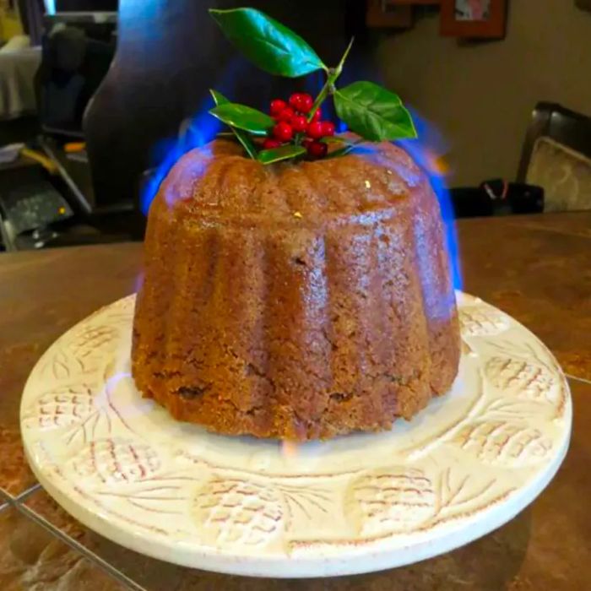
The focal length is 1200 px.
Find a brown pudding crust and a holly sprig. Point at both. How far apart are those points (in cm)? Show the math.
Brown pudding crust: at (294, 295), depth ~ 62.7 cm
Holly sprig: at (299, 62), depth ~ 64.0 cm
Gap across the image ~ 12.4 cm
Depth gap = 64.0 - 62.7 = 1.3 cm
Straight-line distance = sqrt(gap across the image**2 + depth gap**2) = sqrt(12.4**2 + 1.3**2) = 12.5 cm
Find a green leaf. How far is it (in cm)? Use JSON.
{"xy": [268, 42], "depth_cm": 63.7}
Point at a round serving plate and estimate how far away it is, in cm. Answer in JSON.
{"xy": [303, 483], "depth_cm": 59.9}
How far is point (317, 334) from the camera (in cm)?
63.1
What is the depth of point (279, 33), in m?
0.64
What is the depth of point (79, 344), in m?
0.73
